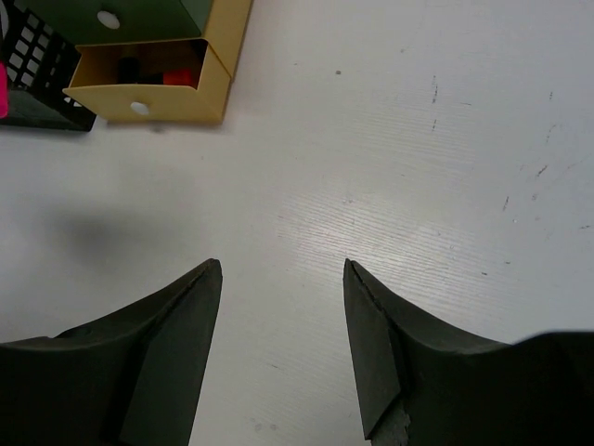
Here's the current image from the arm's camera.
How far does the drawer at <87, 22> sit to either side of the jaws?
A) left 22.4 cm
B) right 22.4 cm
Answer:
A
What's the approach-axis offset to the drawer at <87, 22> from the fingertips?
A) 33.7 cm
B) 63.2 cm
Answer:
A
